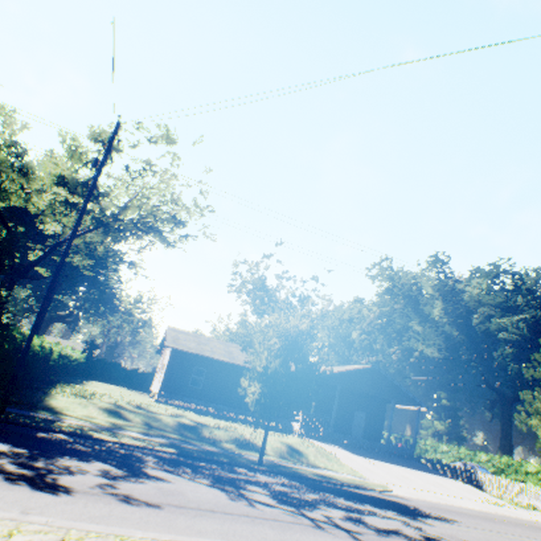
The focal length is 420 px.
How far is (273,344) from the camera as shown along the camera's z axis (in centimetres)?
1735

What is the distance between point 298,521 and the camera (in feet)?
30.8

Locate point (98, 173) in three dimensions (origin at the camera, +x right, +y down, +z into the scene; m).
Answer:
(-6.88, -3.83, 17.59)

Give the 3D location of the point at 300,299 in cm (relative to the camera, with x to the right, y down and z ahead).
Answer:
(464, 450, 6184)

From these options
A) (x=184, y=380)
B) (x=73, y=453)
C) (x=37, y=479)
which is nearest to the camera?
(x=37, y=479)

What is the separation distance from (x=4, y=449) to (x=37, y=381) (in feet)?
53.6

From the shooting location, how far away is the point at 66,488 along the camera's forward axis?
8.10 metres

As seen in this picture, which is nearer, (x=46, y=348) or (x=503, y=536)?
(x=503, y=536)

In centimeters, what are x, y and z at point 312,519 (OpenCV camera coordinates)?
(104, 598, 993)

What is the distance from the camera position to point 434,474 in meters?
28.2

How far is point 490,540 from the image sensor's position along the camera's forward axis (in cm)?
1221

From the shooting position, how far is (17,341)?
63.8 feet

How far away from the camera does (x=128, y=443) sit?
1478 centimetres

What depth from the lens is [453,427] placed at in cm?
7329

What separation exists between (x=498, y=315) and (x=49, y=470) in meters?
73.1

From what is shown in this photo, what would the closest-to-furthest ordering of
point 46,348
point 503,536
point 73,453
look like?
point 73,453 < point 503,536 < point 46,348

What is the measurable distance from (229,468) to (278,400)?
3435 mm

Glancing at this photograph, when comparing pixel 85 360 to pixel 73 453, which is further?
pixel 85 360

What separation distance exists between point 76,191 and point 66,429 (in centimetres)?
1099

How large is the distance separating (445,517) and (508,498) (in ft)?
57.4

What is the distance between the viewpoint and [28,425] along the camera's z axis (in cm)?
1405

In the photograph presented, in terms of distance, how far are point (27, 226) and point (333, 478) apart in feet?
211

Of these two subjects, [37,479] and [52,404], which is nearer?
[37,479]
